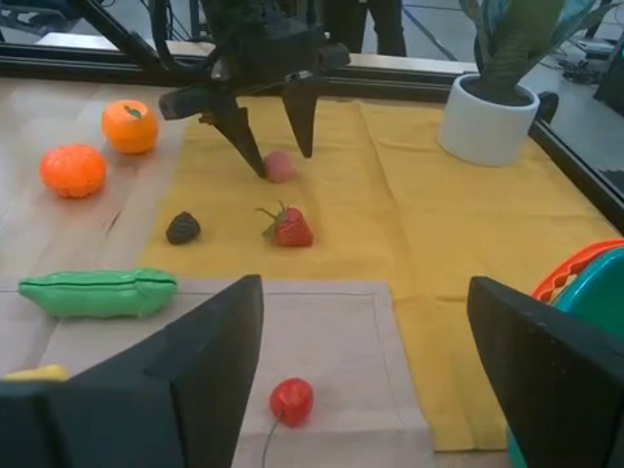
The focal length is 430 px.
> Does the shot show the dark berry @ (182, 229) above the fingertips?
Yes.
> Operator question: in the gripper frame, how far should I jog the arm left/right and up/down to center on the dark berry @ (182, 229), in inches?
4.7in left, 2.4in down.
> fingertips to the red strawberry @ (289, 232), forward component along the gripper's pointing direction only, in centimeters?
22.9cm.
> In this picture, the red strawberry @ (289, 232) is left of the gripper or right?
Left.
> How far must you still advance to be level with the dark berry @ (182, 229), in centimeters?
22.5cm.
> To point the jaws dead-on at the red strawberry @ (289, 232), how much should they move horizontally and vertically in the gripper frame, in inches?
1.3in left, 2.5in down.
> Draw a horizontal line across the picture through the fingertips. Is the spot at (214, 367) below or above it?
Below.
